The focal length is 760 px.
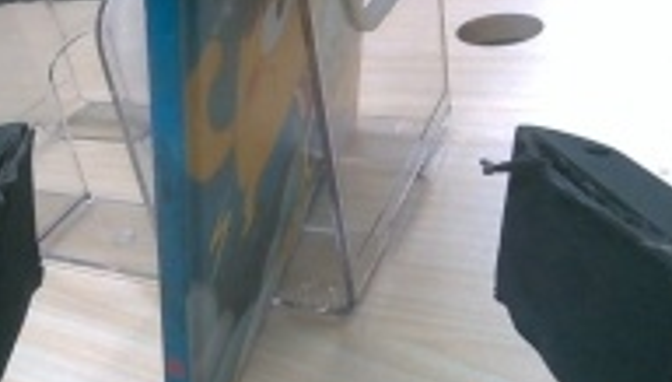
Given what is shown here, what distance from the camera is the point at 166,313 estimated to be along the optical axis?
0.190 meters

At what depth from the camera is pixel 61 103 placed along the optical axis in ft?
1.133

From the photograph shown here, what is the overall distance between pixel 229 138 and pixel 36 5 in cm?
18.4

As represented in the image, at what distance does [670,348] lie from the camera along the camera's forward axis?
78mm

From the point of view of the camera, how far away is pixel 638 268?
3.19 inches

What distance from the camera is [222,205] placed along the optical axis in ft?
0.642

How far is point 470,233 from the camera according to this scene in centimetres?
31.9

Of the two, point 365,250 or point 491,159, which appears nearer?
point 365,250

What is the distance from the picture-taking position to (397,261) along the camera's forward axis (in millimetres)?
310

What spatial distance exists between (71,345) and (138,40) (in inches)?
4.85

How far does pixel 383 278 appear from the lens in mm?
303

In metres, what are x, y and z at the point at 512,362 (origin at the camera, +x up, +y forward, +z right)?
(-0.054, 0.263, 0.054)

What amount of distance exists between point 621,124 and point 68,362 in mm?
262

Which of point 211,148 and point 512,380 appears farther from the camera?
point 512,380

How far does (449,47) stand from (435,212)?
0.162 meters

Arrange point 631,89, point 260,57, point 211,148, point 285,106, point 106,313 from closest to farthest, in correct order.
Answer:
point 211,148, point 260,57, point 285,106, point 106,313, point 631,89

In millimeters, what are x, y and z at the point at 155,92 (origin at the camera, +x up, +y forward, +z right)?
(20, 153, -37)

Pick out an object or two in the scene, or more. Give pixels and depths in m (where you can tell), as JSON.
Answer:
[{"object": "book", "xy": [229, 50], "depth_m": 0.174}, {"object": "rack", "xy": [124, 103]}]
